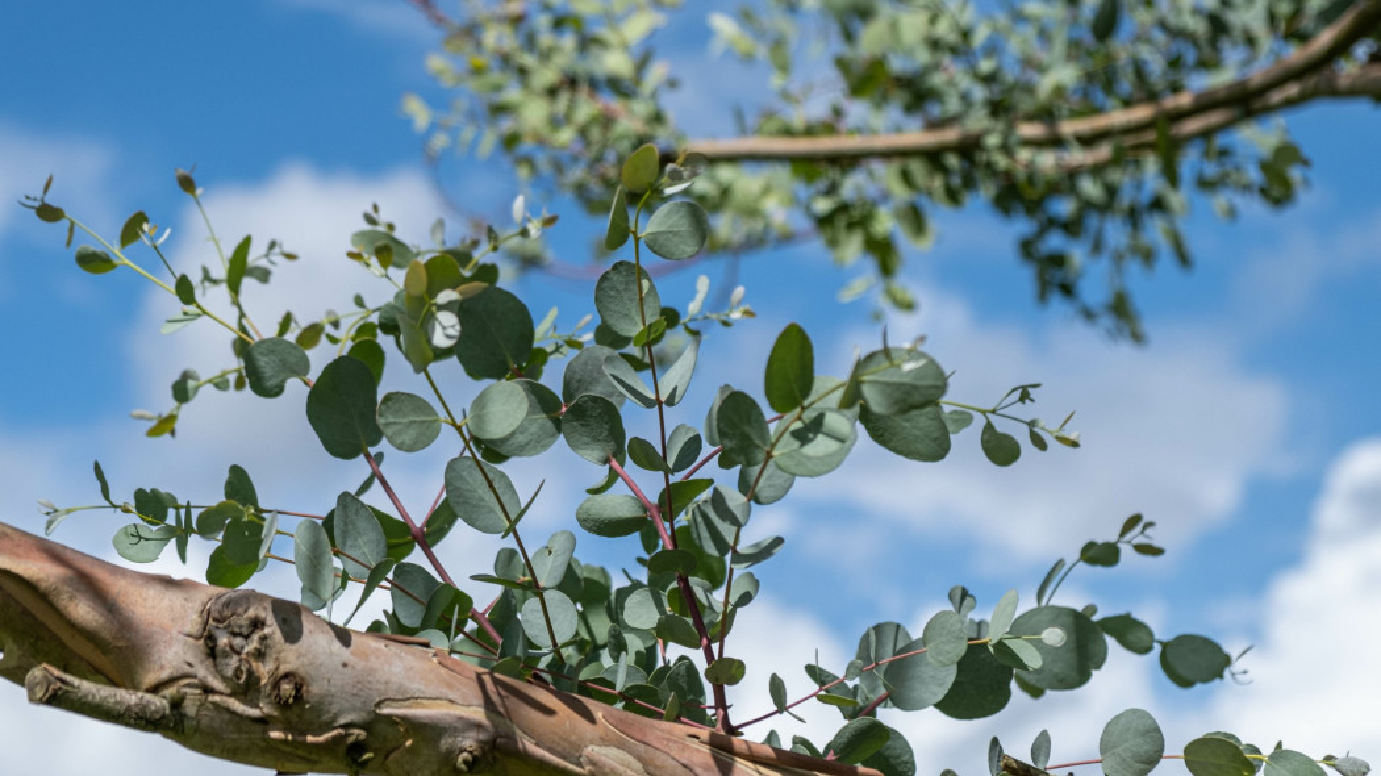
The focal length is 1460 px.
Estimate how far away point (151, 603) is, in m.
0.616
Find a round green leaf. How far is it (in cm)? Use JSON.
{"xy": [343, 408], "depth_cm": 68.0}
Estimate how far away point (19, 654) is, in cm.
61.4
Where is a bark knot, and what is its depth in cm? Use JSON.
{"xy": [238, 638], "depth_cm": 60.9}
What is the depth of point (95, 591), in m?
0.610
